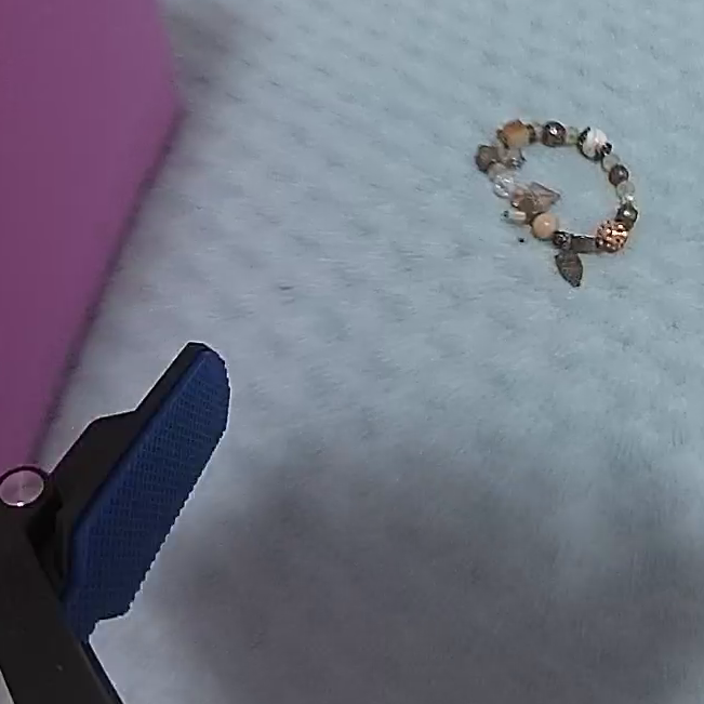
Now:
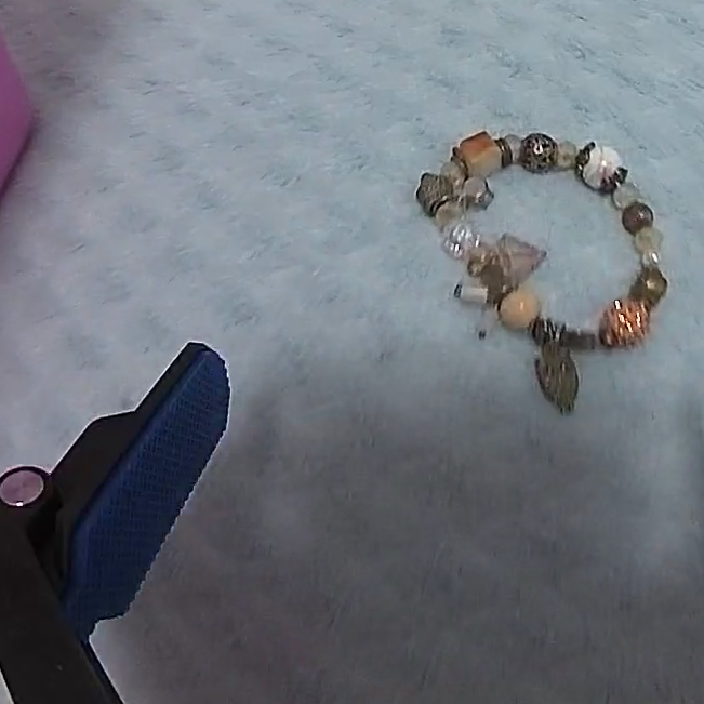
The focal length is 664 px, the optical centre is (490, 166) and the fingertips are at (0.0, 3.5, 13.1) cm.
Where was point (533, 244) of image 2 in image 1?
[552, 189]
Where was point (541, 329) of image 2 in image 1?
[558, 237]
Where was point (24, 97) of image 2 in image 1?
[172, 91]
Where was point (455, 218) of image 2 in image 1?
[501, 173]
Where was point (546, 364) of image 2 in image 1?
[562, 258]
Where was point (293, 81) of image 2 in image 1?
[382, 85]
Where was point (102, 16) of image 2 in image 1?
[222, 34]
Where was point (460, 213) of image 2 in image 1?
[504, 170]
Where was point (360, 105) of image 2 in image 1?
[432, 102]
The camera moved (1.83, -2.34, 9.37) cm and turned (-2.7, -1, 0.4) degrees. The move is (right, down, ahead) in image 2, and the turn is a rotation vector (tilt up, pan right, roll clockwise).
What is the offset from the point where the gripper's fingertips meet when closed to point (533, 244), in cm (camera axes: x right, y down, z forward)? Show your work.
Same point in image 1: (552, 189)
Lens distortion: small
Without the rotation = (552, 189) rotated by (2.7, 1, -0.4) degrees = (564, 157)
Disparity in y = 157 - 244 = -87 px
Pixels from centre = 157 - 166 = -9 px
Depth = (focal length * move down - pixels from centre * move ahead) / disparity = (664 * (-2.34) - (-9) * 9.37) / (-87) = (-1553.76 - (-84.33)) / (-87) = -1469.43 / (-87) = 16.9 cm
Right of the camera = (x - centre x) * depth / focal length = (533 - 490) * 16.9 / 664 = 1.1 cm
Down from the camera = (y - centre y) * depth / focal length = (244 - 166) * 16.9 / 664 = 2.0 cm
Offset = (right, down, depth) - fingertips = (1.1, 2.0, 16.9) - (0.0, 3.5, 13.1) = (1.1, -1.5, 3.8) cm
Between the fingers? no
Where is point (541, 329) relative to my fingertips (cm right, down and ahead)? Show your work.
Same point in image 1: (558, 237)
Lens distortion: small
Without the rotation = (558, 237) rotated by (2.7, 1, -0.4) degrees = (570, 205)
Disparity in y = 205 - 329 = -124 px
Pixels from centre = 205 - 166 = 39 px
Depth = (focal length * move down - pixels from centre * move ahead) / disparity = (664 * (-2.34) - 39 * 9.37) / (-124) = (-1553.76 - 365.43) / (-124) = -1919.19 / (-124) = 15.5 cm
Right of the camera = (x - centre x) * depth / focal length = (541 - 490) * 15.5 / 664 = 1.2 cm
Down from the camera = (y - centre y) * depth / focal length = (329 - 166) * 15.5 / 664 = 3.8 cm
Offset = (right, down, depth) - fingertips = (1.2, 3.8, 15.5) - (0.0, 3.5, 13.1) = (1.2, 0.3, 2.4) cm
Between the fingers? no
